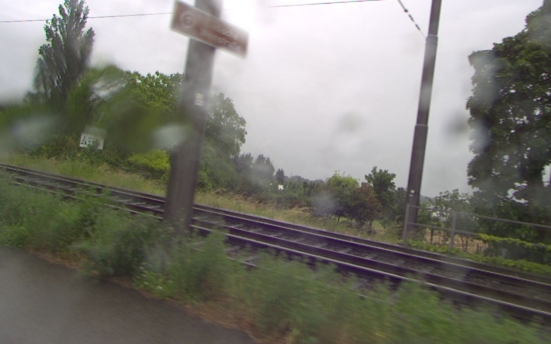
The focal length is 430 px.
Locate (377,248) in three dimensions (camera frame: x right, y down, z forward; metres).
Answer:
(2.44, 1.76, 10.16)

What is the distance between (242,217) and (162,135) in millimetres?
25897

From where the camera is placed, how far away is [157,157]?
106ft

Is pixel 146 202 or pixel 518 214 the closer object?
pixel 518 214

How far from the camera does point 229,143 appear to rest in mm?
66055

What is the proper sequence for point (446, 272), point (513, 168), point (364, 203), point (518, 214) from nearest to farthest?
point (446, 272) → point (518, 214) → point (513, 168) → point (364, 203)

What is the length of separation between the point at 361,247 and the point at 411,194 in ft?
10.5

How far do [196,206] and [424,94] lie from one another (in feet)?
26.4

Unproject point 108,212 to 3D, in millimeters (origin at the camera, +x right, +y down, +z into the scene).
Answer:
(-1878, 443, 5007)

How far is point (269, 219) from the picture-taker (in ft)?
44.0

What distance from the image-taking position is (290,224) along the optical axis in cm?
1262

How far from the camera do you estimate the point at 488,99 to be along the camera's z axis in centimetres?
1215

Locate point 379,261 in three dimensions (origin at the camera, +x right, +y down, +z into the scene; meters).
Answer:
(2.34, 1.93, 9.57)

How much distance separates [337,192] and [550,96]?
1982 centimetres

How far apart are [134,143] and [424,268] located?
38.1 metres

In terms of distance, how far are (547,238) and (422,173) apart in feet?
13.0

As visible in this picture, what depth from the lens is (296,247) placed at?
31.6 ft

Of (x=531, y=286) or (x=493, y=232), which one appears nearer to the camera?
(x=531, y=286)

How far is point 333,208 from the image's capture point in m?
32.3

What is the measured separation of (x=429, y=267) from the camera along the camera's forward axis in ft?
30.6

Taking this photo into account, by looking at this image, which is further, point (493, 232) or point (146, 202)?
point (146, 202)

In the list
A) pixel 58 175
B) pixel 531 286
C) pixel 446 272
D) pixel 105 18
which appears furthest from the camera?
pixel 58 175

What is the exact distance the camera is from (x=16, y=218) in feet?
20.4
